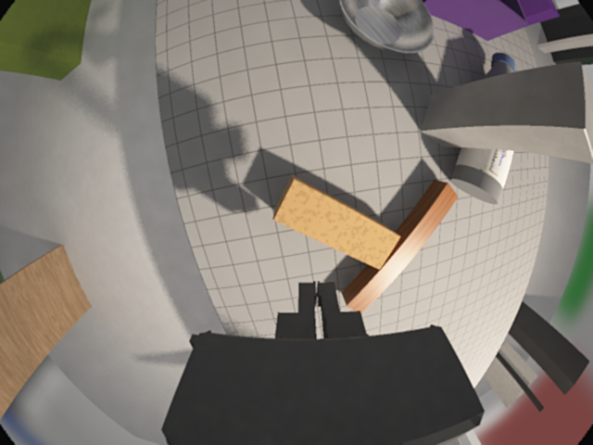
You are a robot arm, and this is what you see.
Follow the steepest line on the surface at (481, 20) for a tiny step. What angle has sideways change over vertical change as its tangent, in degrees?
0 degrees.
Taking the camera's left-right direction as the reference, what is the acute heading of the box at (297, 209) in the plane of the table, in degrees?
27 degrees.
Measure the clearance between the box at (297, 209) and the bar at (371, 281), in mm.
5 millimeters.
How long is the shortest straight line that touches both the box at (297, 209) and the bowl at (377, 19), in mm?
122 millimeters.
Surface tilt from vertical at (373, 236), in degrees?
90 degrees.
